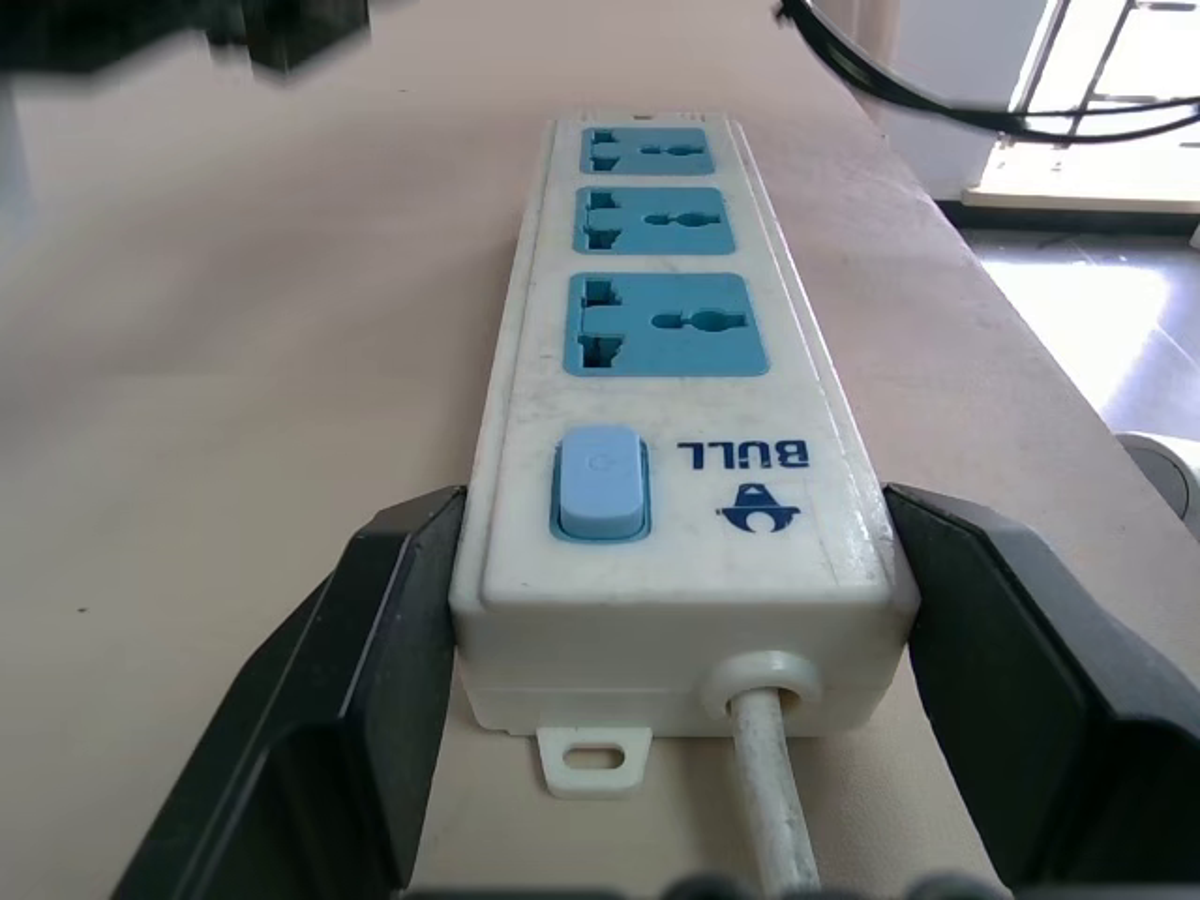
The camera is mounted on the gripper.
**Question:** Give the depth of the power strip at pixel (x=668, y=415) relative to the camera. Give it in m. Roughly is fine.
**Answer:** Roughly 0.11m

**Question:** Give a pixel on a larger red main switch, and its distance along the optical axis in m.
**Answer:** Not in view

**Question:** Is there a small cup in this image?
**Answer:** No

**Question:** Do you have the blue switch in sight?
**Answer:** Yes

